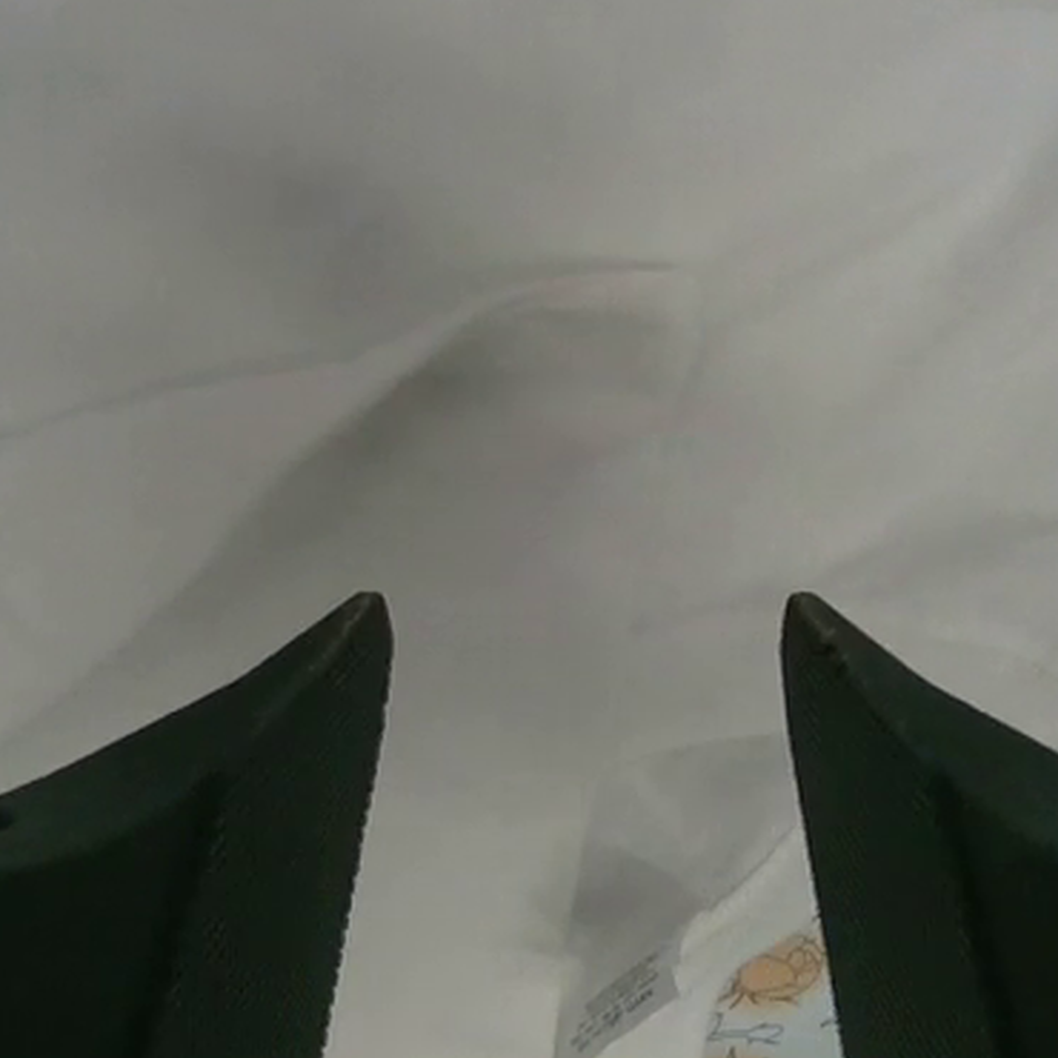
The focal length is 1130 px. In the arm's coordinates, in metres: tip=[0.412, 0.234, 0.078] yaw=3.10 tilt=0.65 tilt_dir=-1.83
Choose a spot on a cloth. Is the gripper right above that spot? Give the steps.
Cloth: pixel (570, 215)
Spot straight below the gripper: (532, 499)
Error right in the image ≈ 0.007 m
Error up in the image ≈ 0.051 m
Image right, in the arm's axes = (cos(yaw), sin(yaw)) = (cos(3.10), sin(3.10)) = (-0.999, 0.042)
Image up, in the arm's axes = (-sin(yaw), cos(yaw)) = (-0.042, -0.999)
Move = error right × image right + error up × image up = 0.007 × (-0.999, 0.042) + 0.051 × (-0.042, -0.999) = (-0.009, -0.051) m
Target = tip + move = (0.412, 0.234) + (-0.009, -0.051) = (0.403, 0.183) m
Length of the move = √((-0.009)² + (-0.051)²) = 0.052 m
Lined up (within 0.02 m)? 0.052 ≥ 0.02, so no
